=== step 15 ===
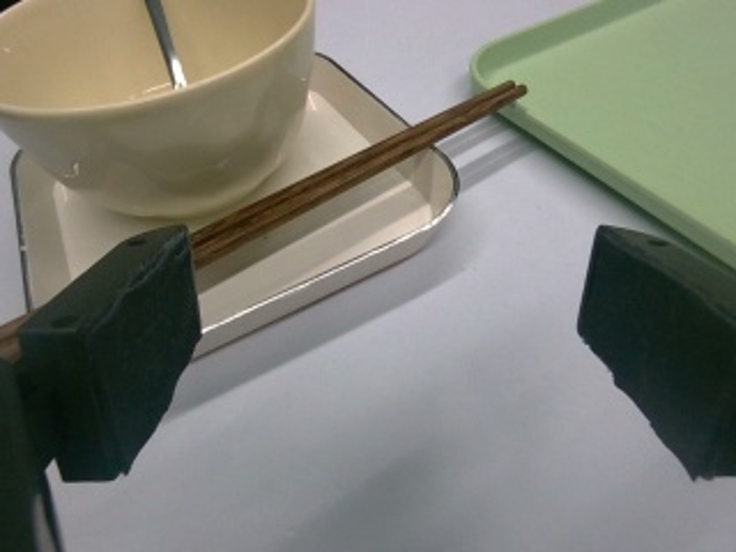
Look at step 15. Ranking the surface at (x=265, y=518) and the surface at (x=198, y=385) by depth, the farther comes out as the surface at (x=198, y=385).
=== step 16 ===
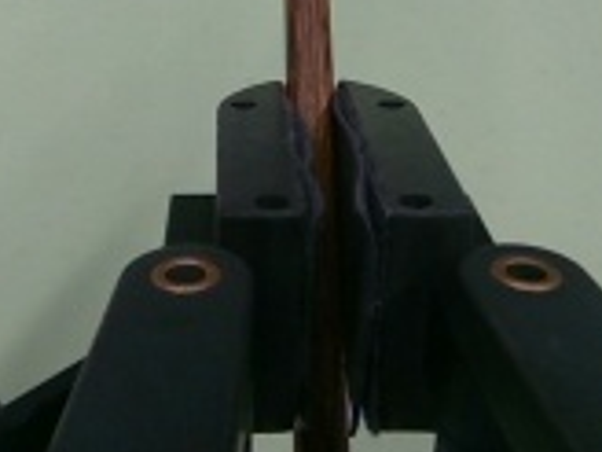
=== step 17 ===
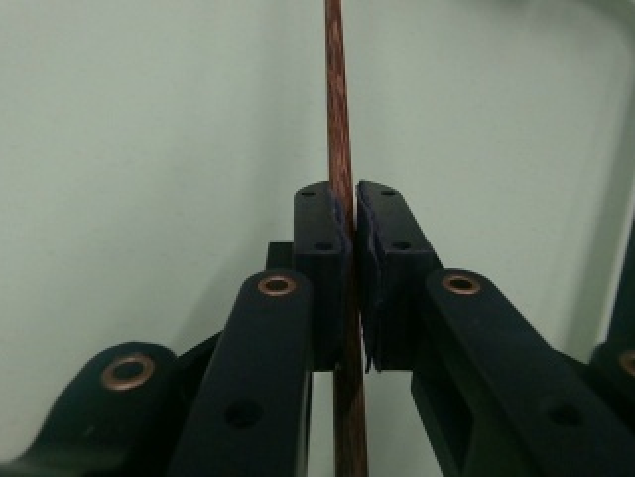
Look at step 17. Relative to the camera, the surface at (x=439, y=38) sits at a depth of 0.20 metres.
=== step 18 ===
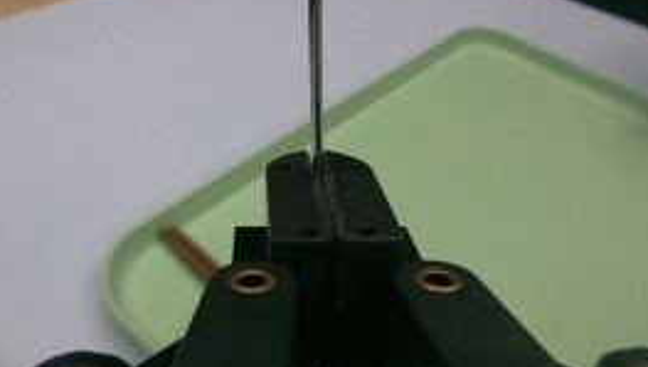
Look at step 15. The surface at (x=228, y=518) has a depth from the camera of 0.13 metres.
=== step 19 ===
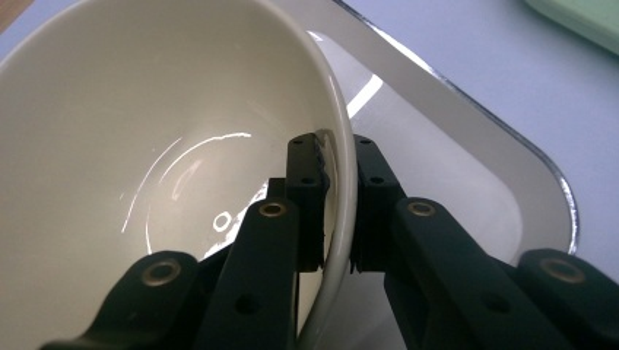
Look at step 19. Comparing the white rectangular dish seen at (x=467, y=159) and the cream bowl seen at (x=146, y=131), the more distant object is the cream bowl.
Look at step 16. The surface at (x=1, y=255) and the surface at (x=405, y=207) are 0.10 metres apart.
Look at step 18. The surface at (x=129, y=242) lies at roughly 0.23 metres from the camera.
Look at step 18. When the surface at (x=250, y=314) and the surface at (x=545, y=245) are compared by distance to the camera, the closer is the surface at (x=250, y=314).
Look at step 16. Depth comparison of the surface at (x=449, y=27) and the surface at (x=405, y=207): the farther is the surface at (x=449, y=27).
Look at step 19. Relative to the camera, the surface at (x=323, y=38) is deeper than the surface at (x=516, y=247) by 0.04 metres.
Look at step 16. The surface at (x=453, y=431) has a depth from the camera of 0.08 metres.
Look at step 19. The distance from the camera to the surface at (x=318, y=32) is 0.15 metres.
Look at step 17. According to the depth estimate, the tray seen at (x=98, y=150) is 0.15 metres from the camera.
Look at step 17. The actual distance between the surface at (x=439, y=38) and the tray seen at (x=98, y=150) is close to 0.16 metres.
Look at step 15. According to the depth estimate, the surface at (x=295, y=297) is 0.16 metres from the camera.
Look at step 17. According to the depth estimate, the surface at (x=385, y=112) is 0.18 metres from the camera.
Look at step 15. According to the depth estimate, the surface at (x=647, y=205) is 0.18 metres from the camera.
